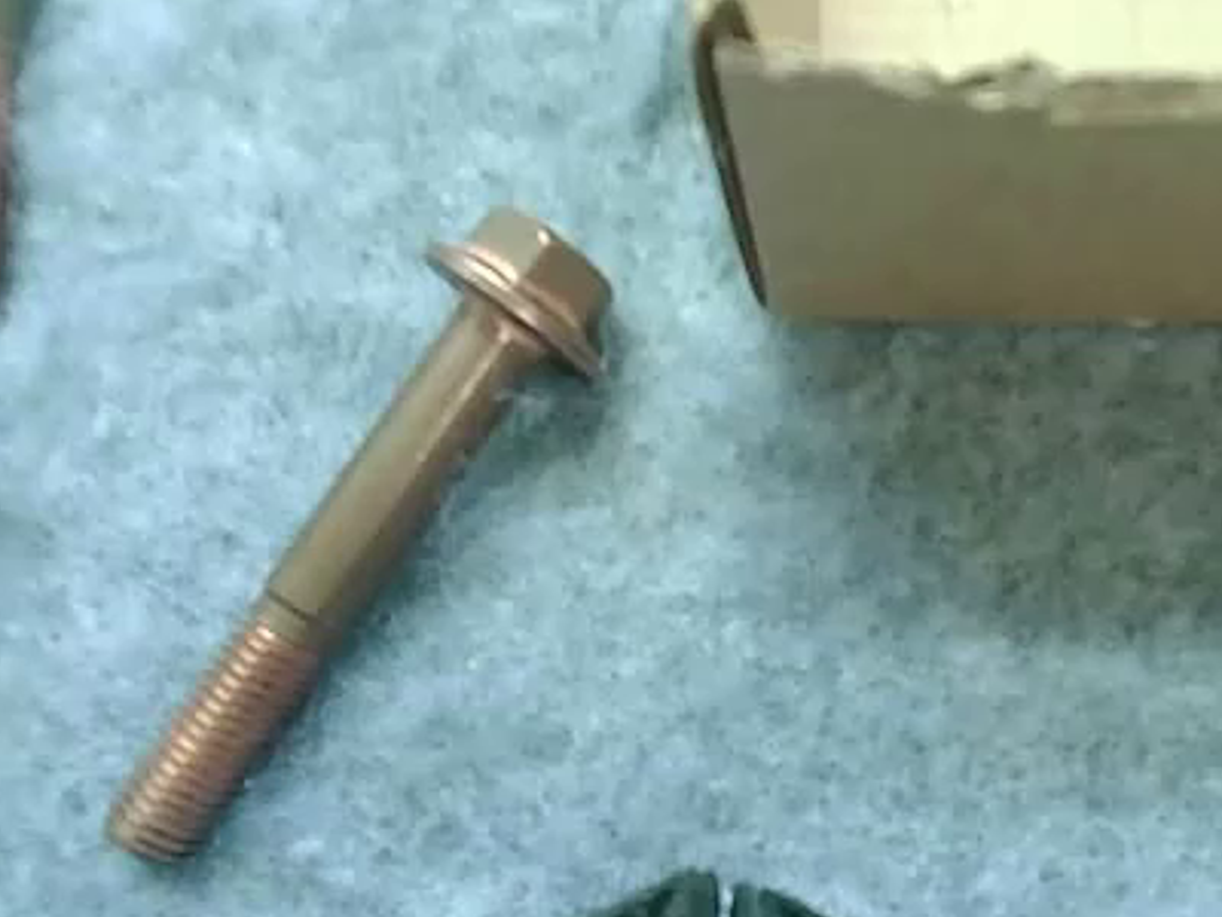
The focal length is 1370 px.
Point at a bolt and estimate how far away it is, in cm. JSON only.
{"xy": [533, 304], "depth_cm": 13.4}
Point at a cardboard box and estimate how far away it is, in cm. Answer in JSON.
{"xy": [976, 120], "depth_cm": 9.8}
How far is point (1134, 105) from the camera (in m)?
0.10
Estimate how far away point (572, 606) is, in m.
0.14
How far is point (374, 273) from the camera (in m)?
0.15
